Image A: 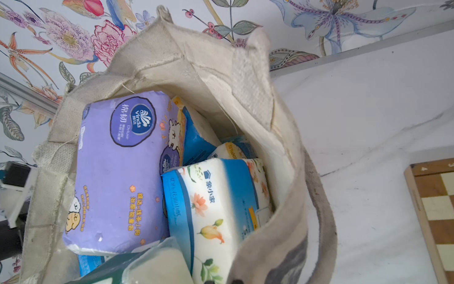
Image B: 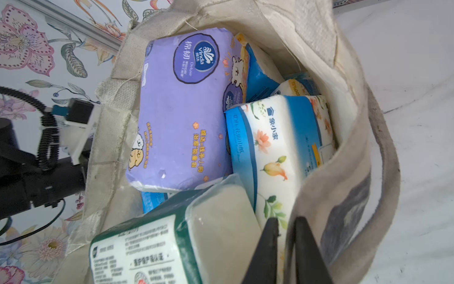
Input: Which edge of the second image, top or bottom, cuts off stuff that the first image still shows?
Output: Top.
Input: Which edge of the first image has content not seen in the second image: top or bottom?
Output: Top.
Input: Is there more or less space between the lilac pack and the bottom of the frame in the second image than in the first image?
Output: More.
